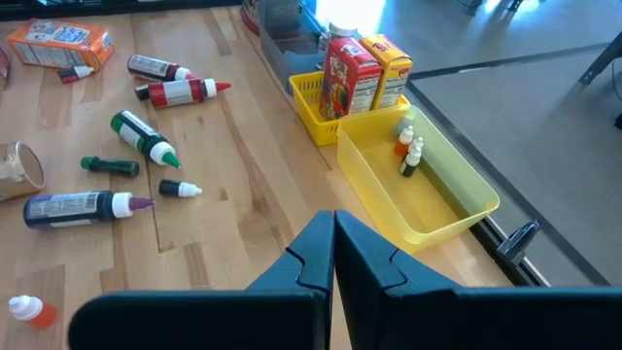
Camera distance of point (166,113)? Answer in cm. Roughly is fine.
47 cm

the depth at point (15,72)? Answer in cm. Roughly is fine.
50 cm

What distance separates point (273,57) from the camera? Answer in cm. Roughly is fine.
55 cm

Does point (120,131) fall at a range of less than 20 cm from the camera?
no

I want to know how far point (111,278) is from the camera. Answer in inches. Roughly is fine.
12 in

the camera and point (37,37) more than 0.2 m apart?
yes

